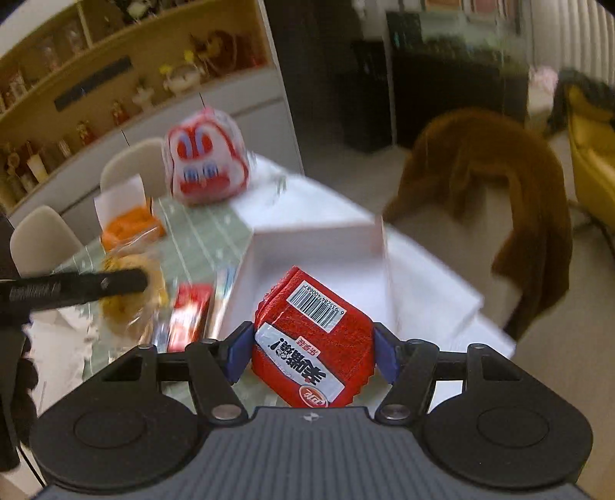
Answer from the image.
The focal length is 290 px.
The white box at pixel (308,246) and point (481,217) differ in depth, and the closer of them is the white box at pixel (308,246).
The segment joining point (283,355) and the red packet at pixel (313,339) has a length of 0.015 metres.
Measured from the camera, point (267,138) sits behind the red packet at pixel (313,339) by 1.352 metres.
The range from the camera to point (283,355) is 0.123 metres.
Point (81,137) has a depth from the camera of 1.077 metres.
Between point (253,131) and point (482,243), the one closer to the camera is point (482,243).
